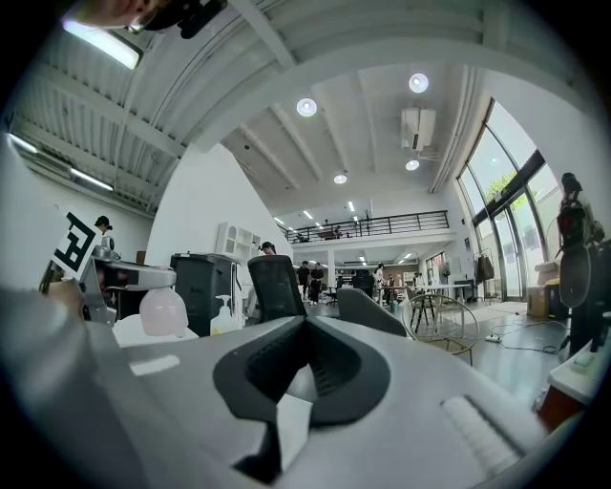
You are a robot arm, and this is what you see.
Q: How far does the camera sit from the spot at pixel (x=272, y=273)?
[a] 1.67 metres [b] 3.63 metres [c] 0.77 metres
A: c
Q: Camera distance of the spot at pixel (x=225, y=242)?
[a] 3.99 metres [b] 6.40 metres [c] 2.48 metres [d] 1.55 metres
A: c
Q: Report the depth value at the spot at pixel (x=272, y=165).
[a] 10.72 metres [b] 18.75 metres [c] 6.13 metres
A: c
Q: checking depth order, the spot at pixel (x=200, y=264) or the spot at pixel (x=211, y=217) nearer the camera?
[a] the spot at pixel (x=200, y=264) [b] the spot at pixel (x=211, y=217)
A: a
